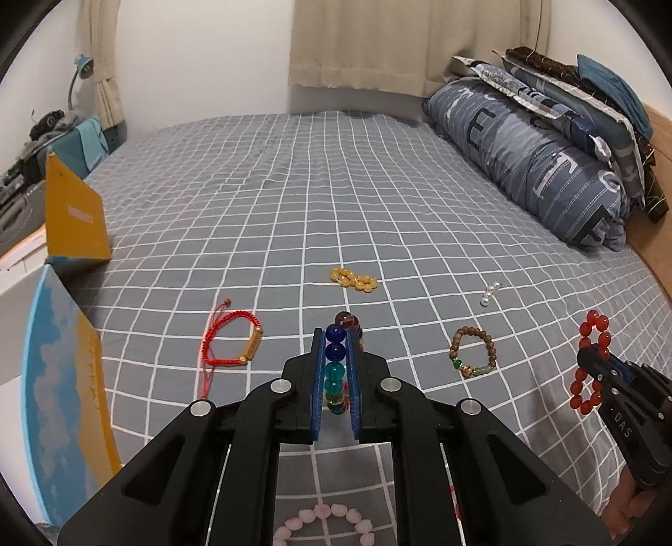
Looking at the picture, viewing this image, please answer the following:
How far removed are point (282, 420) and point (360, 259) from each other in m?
0.29

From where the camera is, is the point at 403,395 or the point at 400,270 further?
the point at 400,270

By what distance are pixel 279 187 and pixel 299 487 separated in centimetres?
52.1

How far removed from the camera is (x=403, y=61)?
69.1cm

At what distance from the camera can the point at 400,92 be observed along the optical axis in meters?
0.78

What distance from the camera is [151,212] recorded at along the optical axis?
43.5cm

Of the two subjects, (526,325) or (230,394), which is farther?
(526,325)

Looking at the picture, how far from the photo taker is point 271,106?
89.8 centimetres

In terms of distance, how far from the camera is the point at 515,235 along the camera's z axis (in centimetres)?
42.8

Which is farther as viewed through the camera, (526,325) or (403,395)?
(526,325)

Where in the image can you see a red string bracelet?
[233, 342]

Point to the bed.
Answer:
[315,189]

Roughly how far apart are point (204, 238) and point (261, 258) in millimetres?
115

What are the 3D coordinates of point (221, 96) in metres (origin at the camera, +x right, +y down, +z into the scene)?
(-0.477, -0.759, 0.823)

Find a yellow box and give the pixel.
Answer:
[74, 219]

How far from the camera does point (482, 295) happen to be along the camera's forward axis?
0.981ft

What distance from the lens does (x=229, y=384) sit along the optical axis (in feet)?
0.66

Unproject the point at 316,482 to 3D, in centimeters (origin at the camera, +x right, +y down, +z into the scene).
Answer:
(-1.3, 15.5, 14.7)

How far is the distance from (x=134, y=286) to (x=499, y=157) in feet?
2.90

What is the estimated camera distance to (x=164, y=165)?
0.63m
